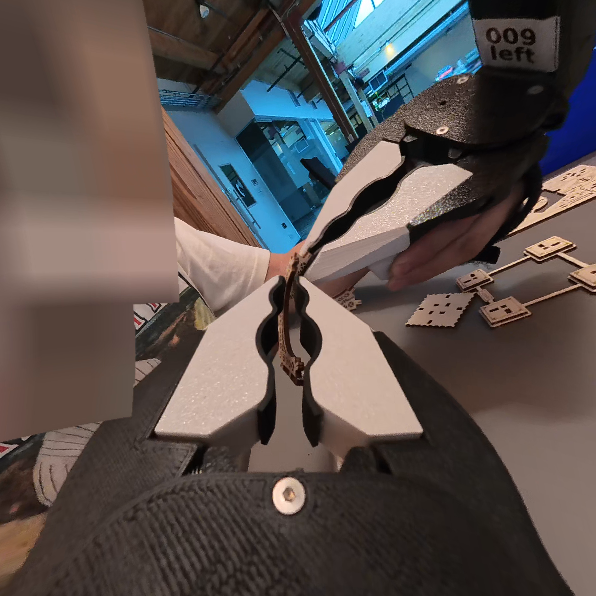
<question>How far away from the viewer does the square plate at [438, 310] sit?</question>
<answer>It's 259 mm away.</answer>
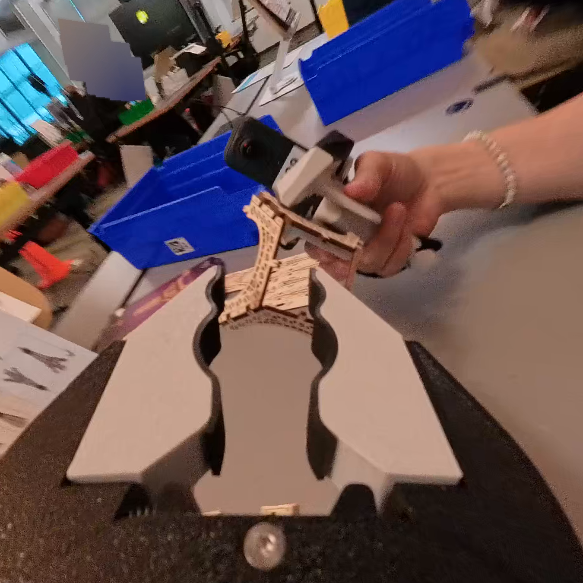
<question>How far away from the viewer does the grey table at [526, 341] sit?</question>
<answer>It's 247 mm away.</answer>
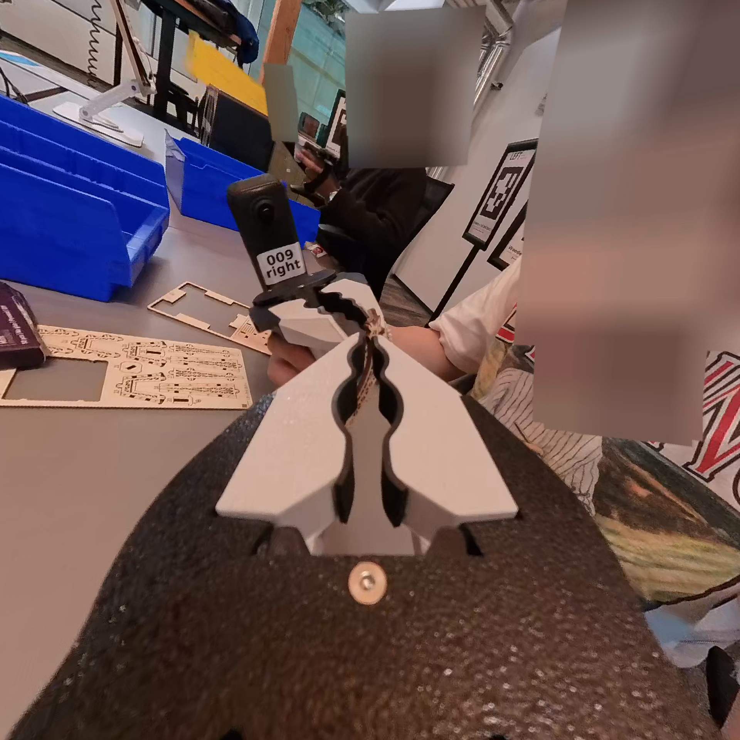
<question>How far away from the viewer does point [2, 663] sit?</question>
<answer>It's 125 mm away.</answer>
